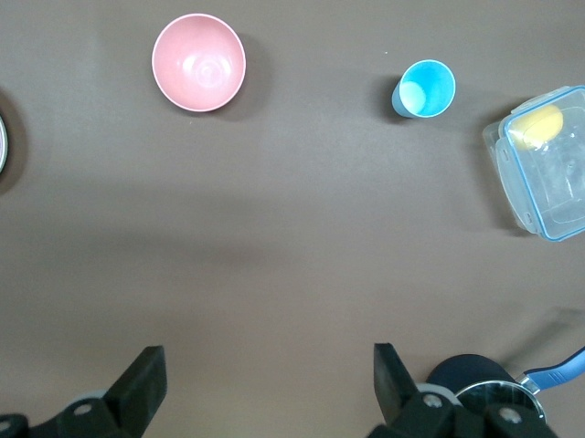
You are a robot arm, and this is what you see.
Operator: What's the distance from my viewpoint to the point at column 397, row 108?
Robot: 54.7 centimetres or so.
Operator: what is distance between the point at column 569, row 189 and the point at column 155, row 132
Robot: They're about 65.9 centimetres apart.
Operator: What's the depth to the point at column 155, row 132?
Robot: Around 57.2 centimetres.
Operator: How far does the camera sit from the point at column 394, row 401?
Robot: Somewhere near 11.8 centimetres.
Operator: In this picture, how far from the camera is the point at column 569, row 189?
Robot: It's 54.3 centimetres away.
